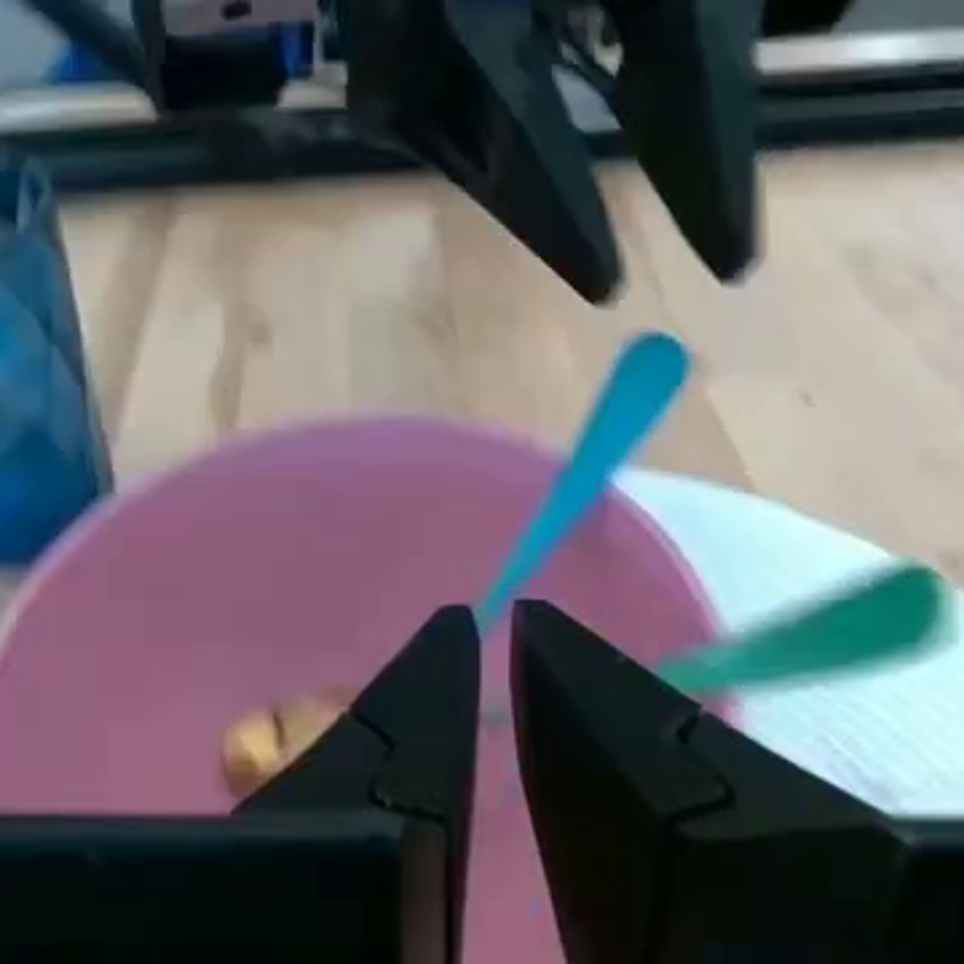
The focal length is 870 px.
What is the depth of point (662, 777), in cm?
6.3
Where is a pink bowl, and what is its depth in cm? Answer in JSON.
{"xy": [231, 593], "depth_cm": 22.4}
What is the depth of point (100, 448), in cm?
30.5
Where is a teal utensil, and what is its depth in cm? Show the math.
Pixel: (868, 627)
Endpoints: (711, 690), (944, 595)
Span in the image = √((944 - 711)² + (690 - 595)²) = 252 px
Physical span ≈ 4.2 cm
Distance = focal length · physical span / span in the image = 870 · 4.2 / 252 = 14.5 cm
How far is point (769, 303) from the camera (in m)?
0.39
